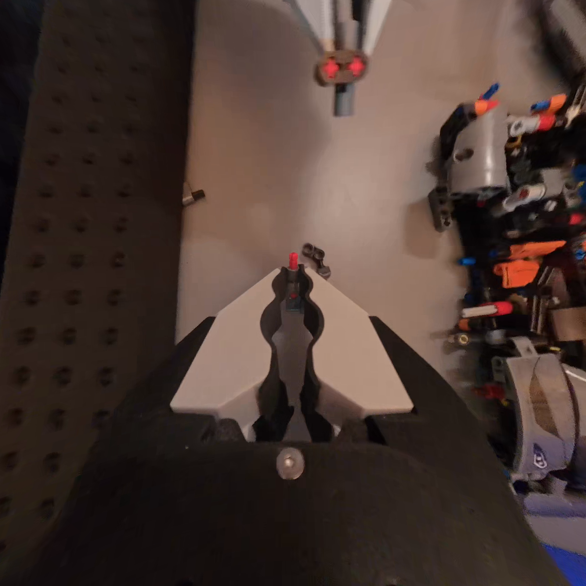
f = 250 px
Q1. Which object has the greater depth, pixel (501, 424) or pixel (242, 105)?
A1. pixel (242, 105)

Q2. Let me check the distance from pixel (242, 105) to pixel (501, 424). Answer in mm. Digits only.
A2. 278

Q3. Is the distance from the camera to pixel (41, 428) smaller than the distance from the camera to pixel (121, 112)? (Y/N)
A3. Y

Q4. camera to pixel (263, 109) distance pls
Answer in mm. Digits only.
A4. 182

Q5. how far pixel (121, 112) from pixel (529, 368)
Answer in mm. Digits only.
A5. 268

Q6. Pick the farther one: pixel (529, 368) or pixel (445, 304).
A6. pixel (445, 304)

